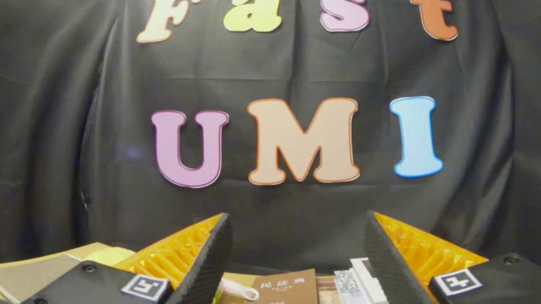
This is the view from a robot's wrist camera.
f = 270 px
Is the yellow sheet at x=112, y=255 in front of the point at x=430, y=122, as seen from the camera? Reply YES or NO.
YES

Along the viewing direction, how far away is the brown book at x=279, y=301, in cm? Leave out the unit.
53.4

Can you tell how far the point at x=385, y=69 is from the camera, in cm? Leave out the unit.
90.7

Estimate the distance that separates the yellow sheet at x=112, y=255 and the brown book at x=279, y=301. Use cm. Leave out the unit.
45.4

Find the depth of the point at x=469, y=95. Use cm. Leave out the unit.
80.8

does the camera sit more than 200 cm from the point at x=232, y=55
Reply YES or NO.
NO

